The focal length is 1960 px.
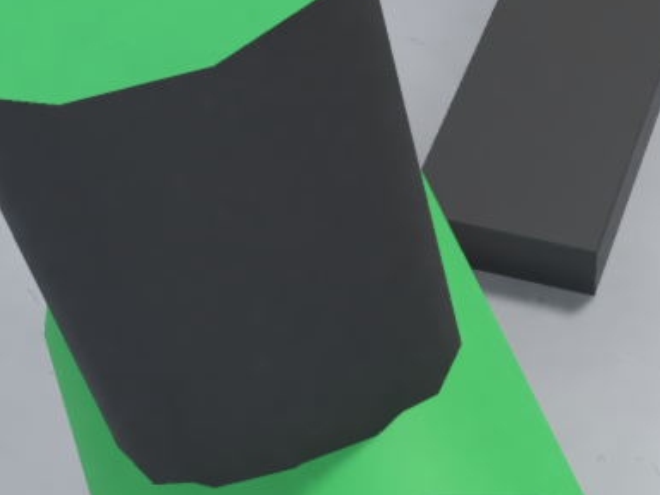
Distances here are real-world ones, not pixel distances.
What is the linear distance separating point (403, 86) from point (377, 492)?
0.34 meters

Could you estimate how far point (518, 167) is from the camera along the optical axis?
66.9cm

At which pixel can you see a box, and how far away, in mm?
[561,107], 688 mm

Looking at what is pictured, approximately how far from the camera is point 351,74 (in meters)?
0.35

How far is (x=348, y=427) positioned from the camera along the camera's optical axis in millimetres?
411

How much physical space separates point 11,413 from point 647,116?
24.1cm

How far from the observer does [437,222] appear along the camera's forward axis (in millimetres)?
492

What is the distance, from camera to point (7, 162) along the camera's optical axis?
0.35 m

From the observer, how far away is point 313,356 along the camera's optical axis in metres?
0.39

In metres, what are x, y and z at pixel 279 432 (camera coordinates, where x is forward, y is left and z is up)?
(0.403, 0.010, -0.038)

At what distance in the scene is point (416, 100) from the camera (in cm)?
72.7

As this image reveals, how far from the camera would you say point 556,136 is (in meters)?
0.68

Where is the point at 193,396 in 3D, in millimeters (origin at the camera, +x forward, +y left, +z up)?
(395, 28, -30)
